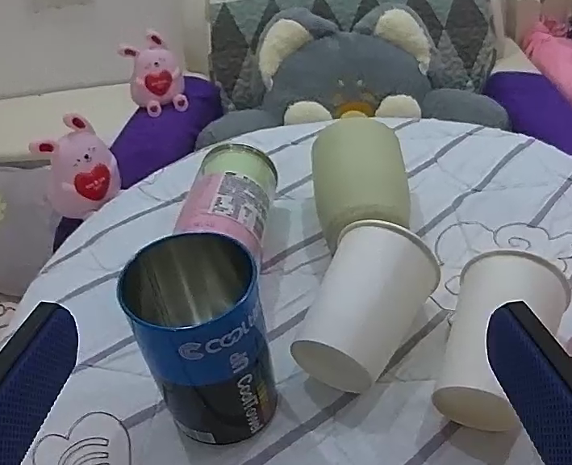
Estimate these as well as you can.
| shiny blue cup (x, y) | (199, 341) |
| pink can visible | Yes |
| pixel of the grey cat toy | (354, 85) |
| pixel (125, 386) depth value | 29.7cm |
